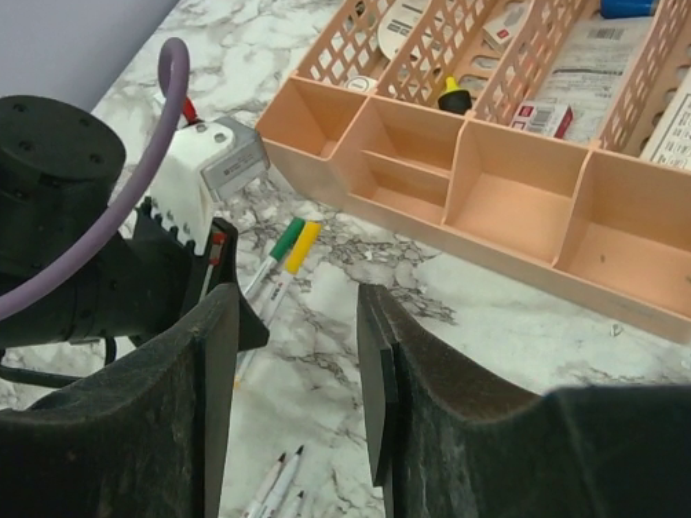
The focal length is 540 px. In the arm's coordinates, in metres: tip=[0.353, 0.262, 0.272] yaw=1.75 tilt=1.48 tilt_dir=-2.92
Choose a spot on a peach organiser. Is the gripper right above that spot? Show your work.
Peach organiser: at (628, 237)
Spot straight below the gripper: (457, 458)
Offset right in the image ~ 0.137 m
Offset up in the image ~ 0.127 m
Image right, in the arm's axes = (cos(yaw), sin(yaw)) = (cos(1.75), sin(1.75)) = (-0.178, 0.984)
Image up, in the arm's axes = (-sin(yaw), cos(yaw)) = (-0.984, -0.178)
Move = offset right * image right + offset up * image up = 0.137 * (-0.178, 0.984) + 0.127 * (-0.984, -0.178) = (-0.149, 0.112) m
Target = tip + move = (0.353, 0.262) + (-0.149, 0.112) = (0.204, 0.374) m
Length of the move = sqrt((-0.149)**2 + 0.112**2) = 0.186 m
Lined up (within 0.02 m)? 0.186 >= 0.02, so no
